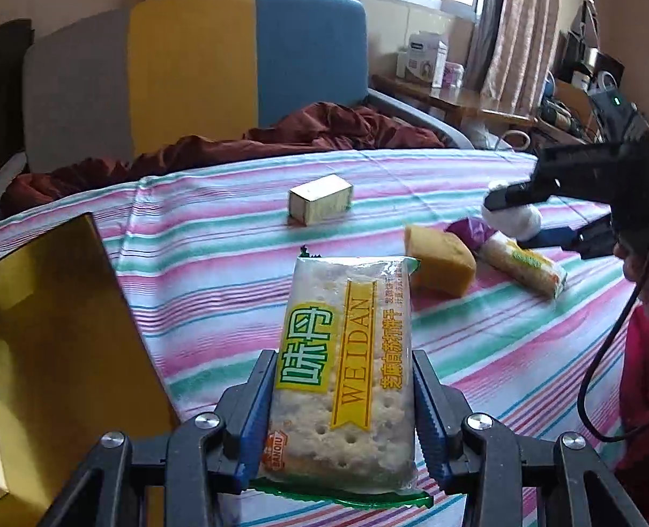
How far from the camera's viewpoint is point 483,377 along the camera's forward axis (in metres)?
0.207

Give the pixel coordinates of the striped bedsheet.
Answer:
(215,228)

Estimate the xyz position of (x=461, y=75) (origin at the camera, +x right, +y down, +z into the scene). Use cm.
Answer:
(63.5, -90.1, 127.7)

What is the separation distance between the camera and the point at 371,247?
12.66 inches

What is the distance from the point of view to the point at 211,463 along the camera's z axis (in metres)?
0.065

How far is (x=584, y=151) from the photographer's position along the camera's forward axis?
14.6cm

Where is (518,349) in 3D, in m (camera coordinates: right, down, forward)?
(0.157, 0.070, 0.227)

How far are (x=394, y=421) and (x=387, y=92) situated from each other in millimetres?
1334

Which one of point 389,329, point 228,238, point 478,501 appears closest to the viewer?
point 478,501

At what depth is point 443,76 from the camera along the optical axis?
3.869 ft

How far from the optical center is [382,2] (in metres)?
1.070

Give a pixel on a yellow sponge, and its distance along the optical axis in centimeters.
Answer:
[440,266], 26.1 centimeters

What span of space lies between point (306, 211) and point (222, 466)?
286 millimetres

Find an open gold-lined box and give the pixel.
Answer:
(49,303)

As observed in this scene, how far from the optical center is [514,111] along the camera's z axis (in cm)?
131.5

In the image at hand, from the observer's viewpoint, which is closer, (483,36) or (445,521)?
(445,521)

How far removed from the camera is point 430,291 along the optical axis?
0.278m

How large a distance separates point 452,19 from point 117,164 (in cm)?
160.6

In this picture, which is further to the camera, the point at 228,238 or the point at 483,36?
the point at 483,36

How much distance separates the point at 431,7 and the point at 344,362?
67.23 inches

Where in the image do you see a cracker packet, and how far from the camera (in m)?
(344, 373), 0.100 m
